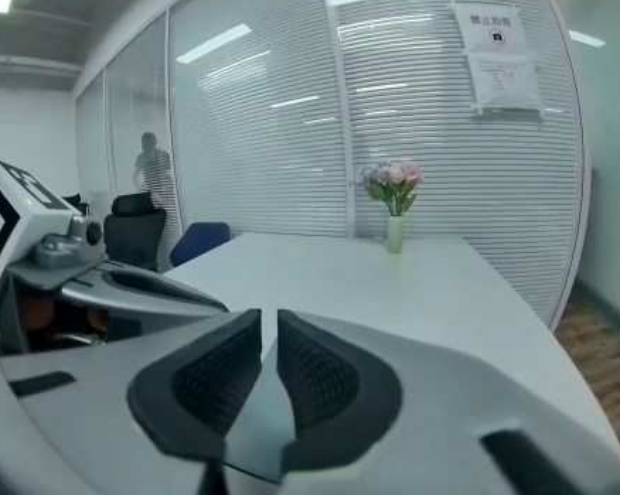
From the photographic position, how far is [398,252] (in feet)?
2.452

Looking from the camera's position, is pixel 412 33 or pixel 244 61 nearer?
pixel 412 33

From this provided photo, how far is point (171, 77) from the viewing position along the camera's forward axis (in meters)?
0.922

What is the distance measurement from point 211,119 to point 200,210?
0.556m

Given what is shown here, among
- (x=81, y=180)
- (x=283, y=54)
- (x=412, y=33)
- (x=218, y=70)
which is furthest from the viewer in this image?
(x=81, y=180)

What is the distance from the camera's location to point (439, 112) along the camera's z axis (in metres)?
0.685

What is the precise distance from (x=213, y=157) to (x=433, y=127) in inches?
42.79

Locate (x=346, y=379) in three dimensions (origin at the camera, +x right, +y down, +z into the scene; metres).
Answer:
(0.014, 0.046, 0.072)

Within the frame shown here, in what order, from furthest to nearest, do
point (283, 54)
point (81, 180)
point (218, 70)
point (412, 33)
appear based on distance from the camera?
1. point (81, 180)
2. point (218, 70)
3. point (283, 54)
4. point (412, 33)

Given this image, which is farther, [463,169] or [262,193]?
[262,193]

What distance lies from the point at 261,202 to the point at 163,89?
3.611ft

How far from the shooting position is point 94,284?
0.089 m

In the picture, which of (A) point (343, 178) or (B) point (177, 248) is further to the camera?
(B) point (177, 248)

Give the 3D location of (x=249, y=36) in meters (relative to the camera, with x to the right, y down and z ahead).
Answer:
(-0.262, -1.061, 0.731)

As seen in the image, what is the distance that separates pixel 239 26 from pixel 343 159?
925mm

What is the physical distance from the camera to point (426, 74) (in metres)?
0.638

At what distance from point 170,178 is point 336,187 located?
3.646 feet

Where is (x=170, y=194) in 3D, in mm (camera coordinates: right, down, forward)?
(-958, -346, 1245)

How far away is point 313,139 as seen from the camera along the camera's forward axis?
33.93 inches

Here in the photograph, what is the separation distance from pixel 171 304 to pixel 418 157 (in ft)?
3.018

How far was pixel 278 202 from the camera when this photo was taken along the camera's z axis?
3.335ft

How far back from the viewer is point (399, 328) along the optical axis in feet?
1.313

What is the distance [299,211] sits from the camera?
998 mm
